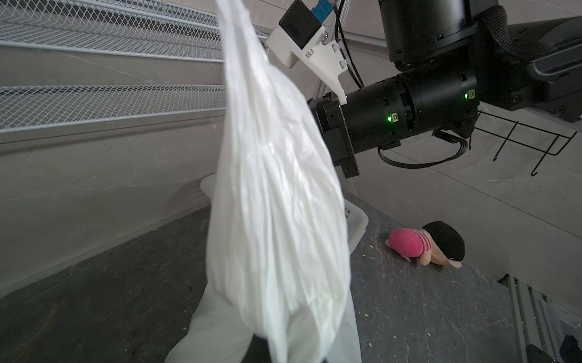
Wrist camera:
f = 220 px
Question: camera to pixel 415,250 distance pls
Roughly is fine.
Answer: 61 centimeters

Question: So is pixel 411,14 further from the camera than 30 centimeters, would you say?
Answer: no

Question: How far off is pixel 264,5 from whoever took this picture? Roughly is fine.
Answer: 50 centimeters

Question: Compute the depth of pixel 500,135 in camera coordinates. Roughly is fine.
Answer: 60 centimeters

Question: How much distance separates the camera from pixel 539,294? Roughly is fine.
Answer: 64 centimeters

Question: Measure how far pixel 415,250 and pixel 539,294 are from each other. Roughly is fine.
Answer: 36 centimeters

